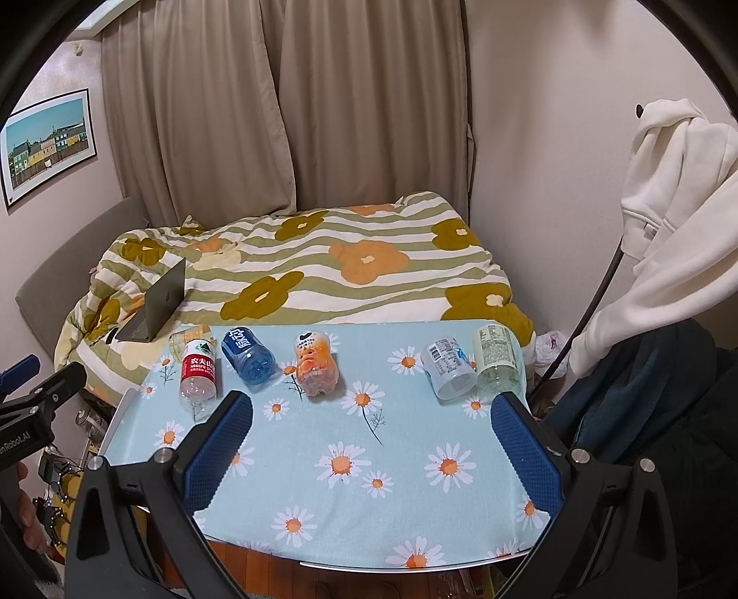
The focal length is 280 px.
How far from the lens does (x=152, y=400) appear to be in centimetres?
39.4

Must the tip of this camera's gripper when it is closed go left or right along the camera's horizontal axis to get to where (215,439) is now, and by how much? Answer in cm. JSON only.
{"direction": "left", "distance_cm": 5.3}

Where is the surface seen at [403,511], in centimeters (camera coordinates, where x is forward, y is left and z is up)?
(27.1, -3.9, -22.9)

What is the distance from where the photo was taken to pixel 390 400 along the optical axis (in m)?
0.394

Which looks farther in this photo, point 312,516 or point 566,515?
point 312,516

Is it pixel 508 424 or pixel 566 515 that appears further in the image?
pixel 508 424

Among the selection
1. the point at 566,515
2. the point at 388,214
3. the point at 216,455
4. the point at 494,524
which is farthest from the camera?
the point at 388,214

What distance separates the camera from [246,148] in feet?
4.090

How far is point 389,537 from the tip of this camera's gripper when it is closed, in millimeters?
245

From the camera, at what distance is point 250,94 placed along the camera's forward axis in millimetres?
1040

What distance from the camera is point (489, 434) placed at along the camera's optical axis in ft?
1.098

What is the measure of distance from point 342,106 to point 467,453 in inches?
61.69

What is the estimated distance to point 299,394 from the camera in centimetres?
41.0

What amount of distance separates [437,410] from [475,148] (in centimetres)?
139.3

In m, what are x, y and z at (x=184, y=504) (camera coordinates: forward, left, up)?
(0.052, 0.052, -0.053)

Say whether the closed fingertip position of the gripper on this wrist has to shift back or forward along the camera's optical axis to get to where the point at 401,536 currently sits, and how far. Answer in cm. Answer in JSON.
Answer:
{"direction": "forward", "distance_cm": 11.7}

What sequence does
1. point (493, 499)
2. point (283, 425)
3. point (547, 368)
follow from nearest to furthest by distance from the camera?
point (493, 499)
point (283, 425)
point (547, 368)

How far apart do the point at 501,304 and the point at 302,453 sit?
1.767 feet

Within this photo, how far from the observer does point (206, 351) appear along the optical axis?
16.58 inches

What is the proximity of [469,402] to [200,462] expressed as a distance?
377 millimetres

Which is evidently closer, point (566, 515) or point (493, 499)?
point (566, 515)

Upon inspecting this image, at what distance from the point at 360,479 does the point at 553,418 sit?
27.8cm

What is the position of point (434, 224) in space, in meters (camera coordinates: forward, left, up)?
(1.195, -0.284, 0.399)

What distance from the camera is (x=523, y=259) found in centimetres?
98.6

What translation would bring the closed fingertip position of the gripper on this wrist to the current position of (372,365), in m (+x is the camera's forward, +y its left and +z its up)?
(0.316, -0.003, -0.044)

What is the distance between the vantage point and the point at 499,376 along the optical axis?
0.349m

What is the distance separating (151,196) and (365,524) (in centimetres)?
204.9
